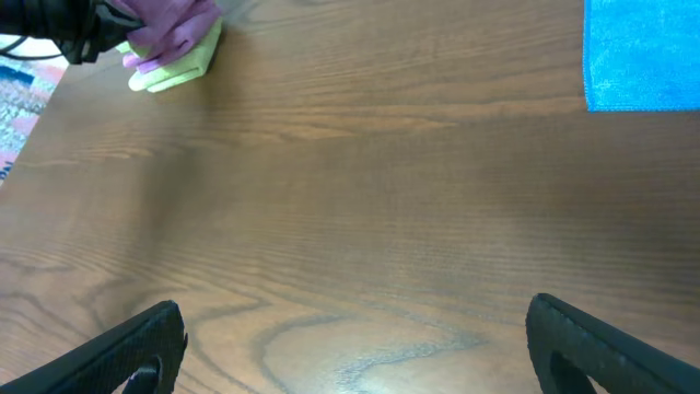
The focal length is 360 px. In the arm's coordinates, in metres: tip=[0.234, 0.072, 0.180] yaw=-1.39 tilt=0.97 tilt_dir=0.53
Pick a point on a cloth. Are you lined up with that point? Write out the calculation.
Cloth: pixel (640, 32)
Spot straight below the gripper: (466, 353)
Gap right in the image ≈ 0.163 m
Gap up in the image ≈ 0.225 m
Image right, in the arm's axes = (cos(yaw), sin(yaw)) = (cos(-1.39), sin(-1.39)) = (0.180, -0.984)
Image up, in the arm's axes = (-sin(yaw), cos(yaw)) = (0.984, 0.180)
Move = gap right × image right + gap up × image up = 0.163 × (0.180, -0.984) + 0.225 × (0.984, 0.180) = (0.251, -0.120) m
Goal = tip + move = (0.234, 0.072) + (0.251, -0.120) = (0.485, -0.048) m
Distance to move = √(0.251² + (-0.120)²) = 0.278 m
Lined up (within 0.02 m)? 0.278 ≥ 0.02, so no
